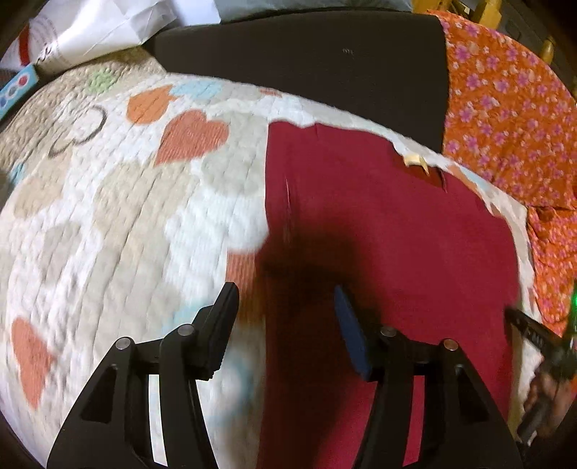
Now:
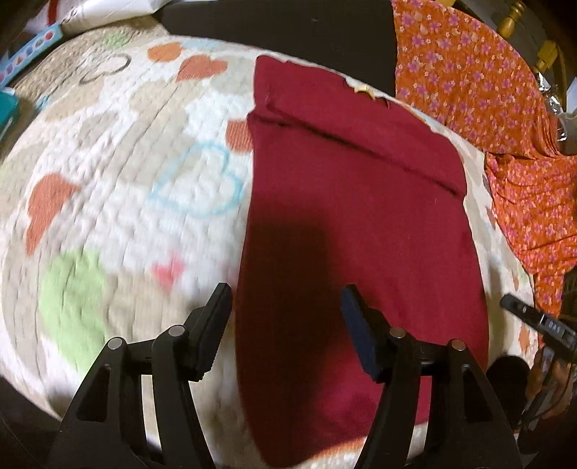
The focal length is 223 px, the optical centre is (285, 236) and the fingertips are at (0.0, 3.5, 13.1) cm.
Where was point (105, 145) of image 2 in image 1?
[69, 290]
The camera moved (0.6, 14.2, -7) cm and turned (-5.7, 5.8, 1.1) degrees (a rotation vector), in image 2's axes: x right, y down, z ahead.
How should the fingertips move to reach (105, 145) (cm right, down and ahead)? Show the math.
Same point in image 1: (69, 290)
Lens distortion: too large to triangulate
Estimated depth: about 17.6 cm
Right of the camera: about -20.6 cm
Down from the camera: about -10.4 cm
From the fingertips = (right, down, depth) - fingertips = (-20.6, -10.4, 17.6) - (0.0, 3.5, 13.1) = (-20.6, -13.9, 4.5) cm
Between the fingers? no
